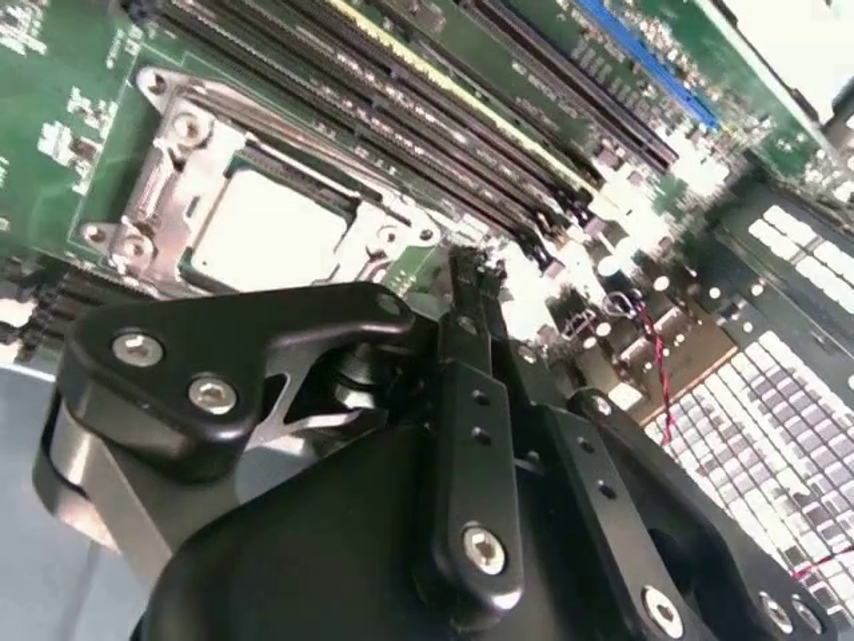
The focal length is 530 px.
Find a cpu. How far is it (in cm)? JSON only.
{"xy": [272, 227], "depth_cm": 17.1}
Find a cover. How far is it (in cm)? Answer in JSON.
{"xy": [174, 148], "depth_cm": 15.4}
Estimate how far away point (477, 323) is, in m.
0.126
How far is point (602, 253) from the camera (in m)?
0.200
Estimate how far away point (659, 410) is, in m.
0.216
